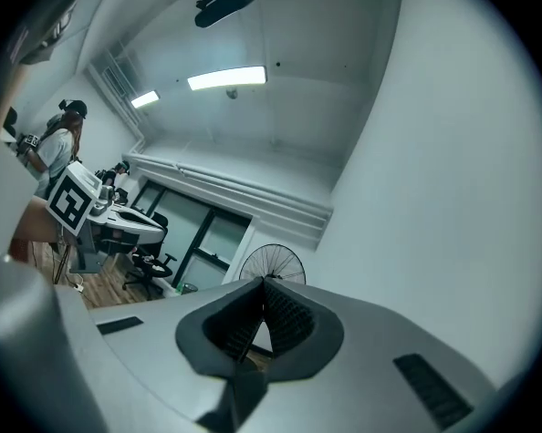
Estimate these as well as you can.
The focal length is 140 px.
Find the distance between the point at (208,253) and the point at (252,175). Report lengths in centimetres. 157.5 centimetres
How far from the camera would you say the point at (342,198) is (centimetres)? 136.3 centimetres
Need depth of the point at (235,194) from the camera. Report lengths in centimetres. 227.0 centimetres
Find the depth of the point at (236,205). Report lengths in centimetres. 222.9 centimetres
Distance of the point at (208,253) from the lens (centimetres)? 223.6 centimetres
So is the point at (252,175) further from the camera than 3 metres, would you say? no
